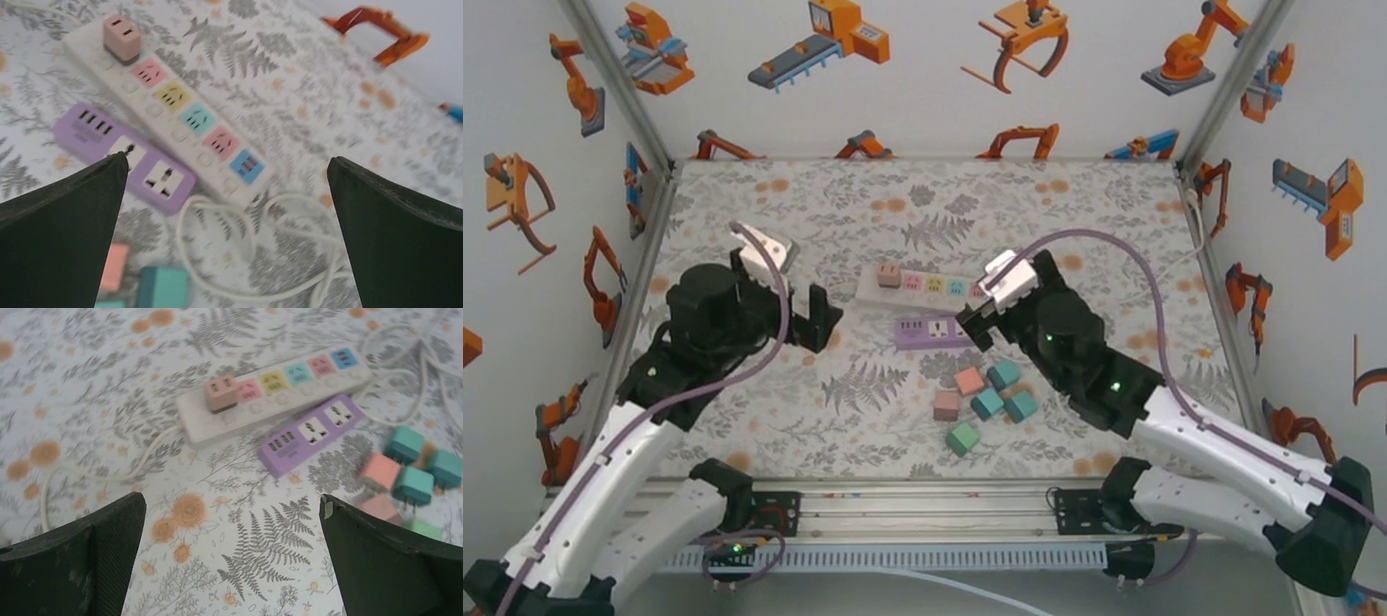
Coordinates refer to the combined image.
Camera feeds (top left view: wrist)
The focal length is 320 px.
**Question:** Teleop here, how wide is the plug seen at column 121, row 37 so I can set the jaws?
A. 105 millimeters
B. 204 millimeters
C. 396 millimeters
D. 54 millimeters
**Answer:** D. 54 millimeters

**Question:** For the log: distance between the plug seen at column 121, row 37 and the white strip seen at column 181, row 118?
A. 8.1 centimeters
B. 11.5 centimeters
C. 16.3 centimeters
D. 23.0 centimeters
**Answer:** B. 11.5 centimeters

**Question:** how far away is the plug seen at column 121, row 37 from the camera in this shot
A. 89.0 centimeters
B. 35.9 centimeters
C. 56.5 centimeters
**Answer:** B. 35.9 centimeters

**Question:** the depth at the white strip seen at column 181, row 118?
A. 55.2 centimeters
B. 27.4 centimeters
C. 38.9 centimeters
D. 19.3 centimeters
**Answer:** C. 38.9 centimeters

